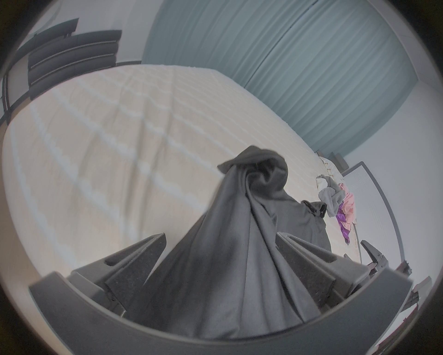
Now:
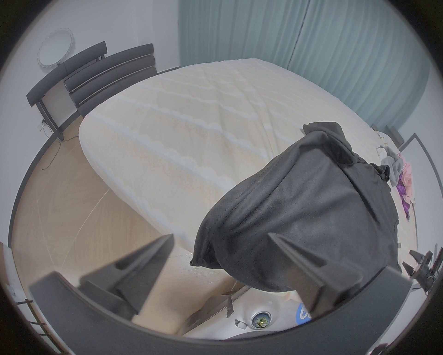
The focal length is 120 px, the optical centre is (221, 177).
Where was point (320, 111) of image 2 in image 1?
[254, 138]
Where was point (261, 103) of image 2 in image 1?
[162, 127]
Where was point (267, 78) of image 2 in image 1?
[207, 92]
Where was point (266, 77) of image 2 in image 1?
[206, 91]
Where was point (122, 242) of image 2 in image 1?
out of view
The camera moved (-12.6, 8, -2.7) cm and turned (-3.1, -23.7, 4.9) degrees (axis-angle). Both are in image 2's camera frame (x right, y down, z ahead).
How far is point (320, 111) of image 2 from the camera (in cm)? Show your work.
In image 1: (254, 138)
Lens distortion: too large to triangulate
Depth by eye ≈ 32.5 cm
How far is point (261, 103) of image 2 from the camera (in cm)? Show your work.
In image 1: (162, 127)
Lens distortion: too large to triangulate
Depth by eye ≈ 25.3 cm
